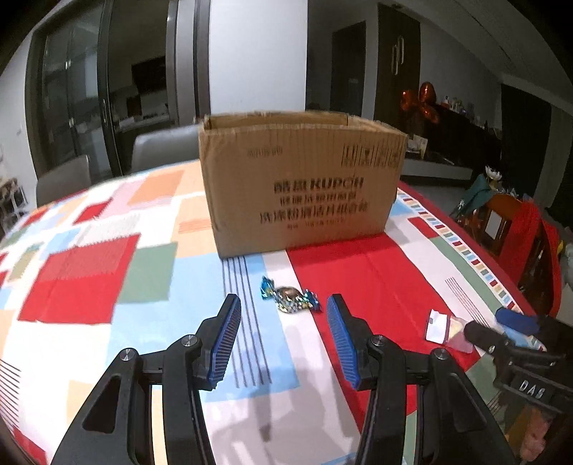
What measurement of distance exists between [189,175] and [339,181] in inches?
15.89

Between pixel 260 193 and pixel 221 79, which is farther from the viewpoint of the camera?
pixel 221 79

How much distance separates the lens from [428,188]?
2366 mm

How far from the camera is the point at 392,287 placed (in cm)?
22.6

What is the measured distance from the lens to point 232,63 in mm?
936

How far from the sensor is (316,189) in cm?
22.5

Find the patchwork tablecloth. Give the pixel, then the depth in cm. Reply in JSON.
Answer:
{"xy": [107, 286], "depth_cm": 21.1}

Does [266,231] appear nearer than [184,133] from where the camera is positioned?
Yes

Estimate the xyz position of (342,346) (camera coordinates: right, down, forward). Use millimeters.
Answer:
(26, 45, 86)

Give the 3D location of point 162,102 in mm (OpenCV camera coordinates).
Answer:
(-1897, -2210, 2544)

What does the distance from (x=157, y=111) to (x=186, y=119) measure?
2.31 m

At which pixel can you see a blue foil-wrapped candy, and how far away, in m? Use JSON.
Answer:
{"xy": [289, 296], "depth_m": 0.200}

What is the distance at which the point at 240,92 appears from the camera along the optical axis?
1.07m

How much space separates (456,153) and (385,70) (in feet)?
5.65

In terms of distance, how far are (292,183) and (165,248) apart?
193 mm

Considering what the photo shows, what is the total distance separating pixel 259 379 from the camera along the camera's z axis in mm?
150

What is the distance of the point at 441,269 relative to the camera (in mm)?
244

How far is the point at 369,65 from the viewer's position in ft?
5.89

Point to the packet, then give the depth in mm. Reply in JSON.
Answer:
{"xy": [446, 329], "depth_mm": 164}

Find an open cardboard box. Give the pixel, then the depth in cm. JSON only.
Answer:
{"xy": [301, 179], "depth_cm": 21.3}

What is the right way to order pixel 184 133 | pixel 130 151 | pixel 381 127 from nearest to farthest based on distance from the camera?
1. pixel 381 127
2. pixel 184 133
3. pixel 130 151
